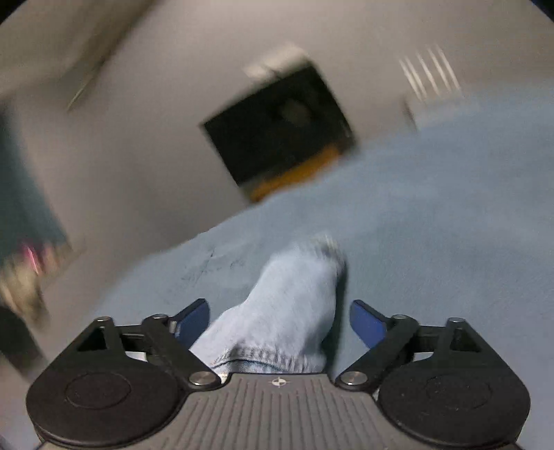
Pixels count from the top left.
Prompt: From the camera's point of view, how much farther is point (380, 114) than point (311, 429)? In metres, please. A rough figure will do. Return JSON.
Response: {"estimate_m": 1.0}

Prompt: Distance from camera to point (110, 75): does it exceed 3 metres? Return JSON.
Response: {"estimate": false}

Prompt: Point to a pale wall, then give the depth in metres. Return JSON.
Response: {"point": [139, 138], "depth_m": 1.5}

